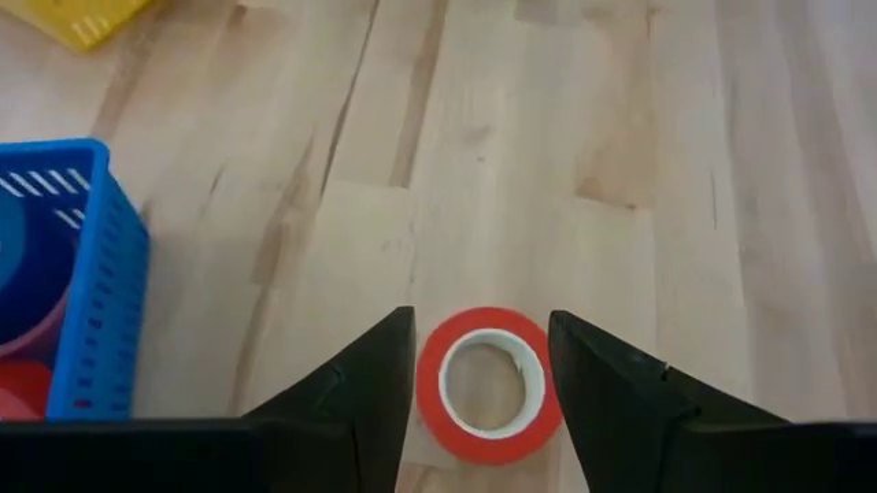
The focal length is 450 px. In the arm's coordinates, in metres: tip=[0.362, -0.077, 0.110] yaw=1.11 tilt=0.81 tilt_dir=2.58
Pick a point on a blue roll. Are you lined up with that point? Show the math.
Blue roll: at (34, 245)
Going straight down, the gripper lands at: (444, 390)
Gap right in the image ≈ -0.167 m
Gap up in the image ≈ 0.048 m
Image right, in the arm's axes = (cos(yaw), sin(yaw)) = (cos(1.11), sin(1.11)) = (0.445, 0.896)
Image up, in the arm's axes = (-sin(yaw), cos(yaw)) = (-0.896, 0.445)
Move = gap right * image right + gap up * image up = -0.167 * (0.445, 0.896) + 0.048 * (-0.896, 0.445) = (-0.117, -0.128) m
Goal = tip + move = (0.362, -0.077) + (-0.117, -0.128) = (0.245, -0.205) m
Length of the move = sqrt((-0.117)^2 + (-0.128)^2) = 0.173 m
Lined up (within 0.02 m)? 0.173 >= 0.02, so no
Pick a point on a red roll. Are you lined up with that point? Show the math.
Red roll: at (491, 326)
Going straight down, the gripper lands at: (444, 390)
Gap right in the image ≈ 0.021 m
Gap up in the image ≈ 0.028 m
Image right, in the arm's axes = (cos(yaw), sin(yaw)) = (cos(1.11), sin(1.11)) = (0.445, 0.896)
Image up, in the arm's axes = (-sin(yaw), cos(yaw)) = (-0.896, 0.445)
Move = gap right * image right + gap up * image up = 0.021 * (0.445, 0.896) + 0.028 * (-0.896, 0.445) = (-0.016, 0.031) m
Goal = tip + move = (0.362, -0.077) + (-0.016, 0.031) = (0.346, -0.046) m
Length of the move = sqrt((-0.016)^2 + 0.031^2) = 0.035 m
Lined up (within 0.02 m)? 0.035 >= 0.02, so no
